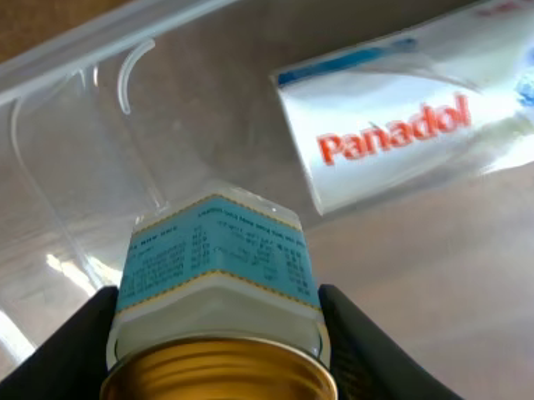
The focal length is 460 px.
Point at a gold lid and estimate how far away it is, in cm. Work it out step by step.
Position in the image: (201, 367)
Edges: (113, 368), (325, 368)
Size in the image = 325 - 113 = 212 px
Real size ≈ 3.5 cm
Distance from the camera = focal length · real size / size in the image = 460 · 3.5 / 212 = 7.6 cm
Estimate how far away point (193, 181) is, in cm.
19.8
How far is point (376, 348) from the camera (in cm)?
6.7
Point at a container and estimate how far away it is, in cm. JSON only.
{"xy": [503, 266], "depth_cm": 21.6}
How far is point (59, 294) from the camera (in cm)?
22.3
